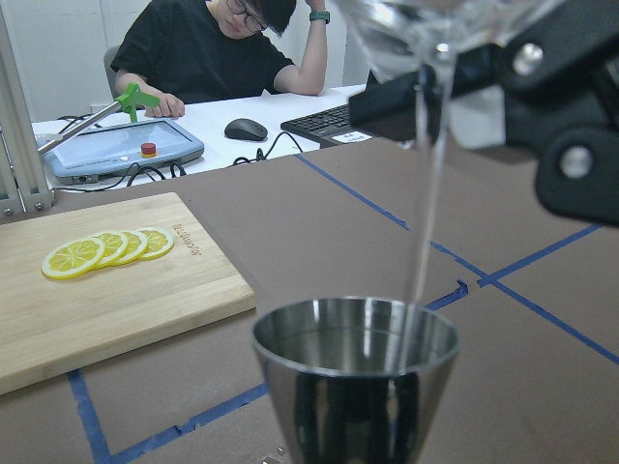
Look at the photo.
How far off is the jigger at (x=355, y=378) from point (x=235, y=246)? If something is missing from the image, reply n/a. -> 0.430 m
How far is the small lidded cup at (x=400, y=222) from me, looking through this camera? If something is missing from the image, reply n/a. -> n/a
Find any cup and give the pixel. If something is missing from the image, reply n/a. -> (x=436, y=23)
